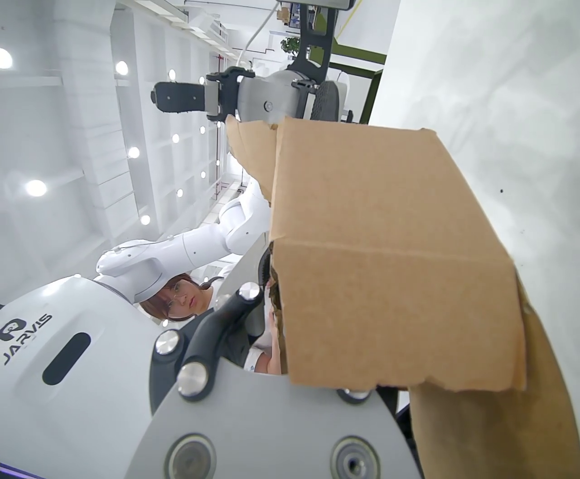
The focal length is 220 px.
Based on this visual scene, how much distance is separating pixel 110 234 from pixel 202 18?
4.622 m

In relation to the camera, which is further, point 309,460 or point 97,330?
point 97,330

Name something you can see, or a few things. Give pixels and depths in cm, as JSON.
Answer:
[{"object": "carton", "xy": [385, 281], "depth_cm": 5.6}]

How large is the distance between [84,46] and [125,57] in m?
0.787

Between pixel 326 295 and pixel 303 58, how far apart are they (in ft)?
0.822

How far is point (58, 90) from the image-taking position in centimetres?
291.7

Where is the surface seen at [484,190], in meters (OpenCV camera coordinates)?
(0.196, -0.040, 0.196)

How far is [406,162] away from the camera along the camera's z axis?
0.284ft

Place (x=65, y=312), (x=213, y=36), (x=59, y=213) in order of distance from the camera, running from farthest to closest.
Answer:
(x=213, y=36) → (x=59, y=213) → (x=65, y=312)

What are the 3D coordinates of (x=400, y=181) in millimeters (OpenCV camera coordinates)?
(44, -19, 78)

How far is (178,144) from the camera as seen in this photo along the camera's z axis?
17.497 feet

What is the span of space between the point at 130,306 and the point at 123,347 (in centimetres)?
8.5

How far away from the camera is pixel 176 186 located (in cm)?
548.8

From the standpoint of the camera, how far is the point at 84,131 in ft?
10.628

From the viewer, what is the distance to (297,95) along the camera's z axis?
0.168 m

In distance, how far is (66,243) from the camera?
3.408m

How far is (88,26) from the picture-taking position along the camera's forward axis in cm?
287.9

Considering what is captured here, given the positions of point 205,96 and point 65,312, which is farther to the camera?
point 65,312
